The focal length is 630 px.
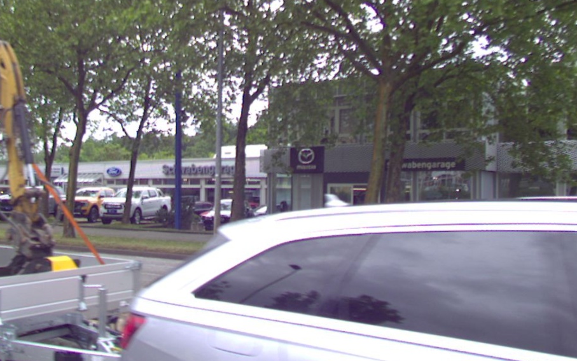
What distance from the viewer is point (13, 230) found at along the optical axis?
14.8 feet

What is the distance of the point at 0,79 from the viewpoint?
4757mm

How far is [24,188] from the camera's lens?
177 inches

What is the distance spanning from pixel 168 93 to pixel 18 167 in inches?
508

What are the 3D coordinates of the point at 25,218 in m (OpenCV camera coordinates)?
(-1.96, 0.27, 4.51)

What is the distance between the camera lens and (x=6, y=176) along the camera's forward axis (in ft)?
15.0

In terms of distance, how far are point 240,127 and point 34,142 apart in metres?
20.1

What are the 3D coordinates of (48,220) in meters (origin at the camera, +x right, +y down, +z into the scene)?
(-1.83, 0.30, 4.62)

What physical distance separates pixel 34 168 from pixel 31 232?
19.3 inches

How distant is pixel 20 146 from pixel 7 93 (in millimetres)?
464

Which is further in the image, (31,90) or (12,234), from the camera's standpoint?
(31,90)

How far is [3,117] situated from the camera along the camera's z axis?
466 centimetres

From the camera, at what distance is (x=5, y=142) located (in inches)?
182

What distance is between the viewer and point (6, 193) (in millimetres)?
4549

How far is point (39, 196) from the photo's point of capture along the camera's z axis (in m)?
4.57

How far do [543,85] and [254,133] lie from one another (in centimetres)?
1158

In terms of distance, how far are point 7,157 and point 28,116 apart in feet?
1.15

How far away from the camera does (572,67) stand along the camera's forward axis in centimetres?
1754

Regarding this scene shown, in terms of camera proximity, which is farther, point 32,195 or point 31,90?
point 31,90

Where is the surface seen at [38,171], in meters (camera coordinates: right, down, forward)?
(-1.91, -0.07, 4.62)
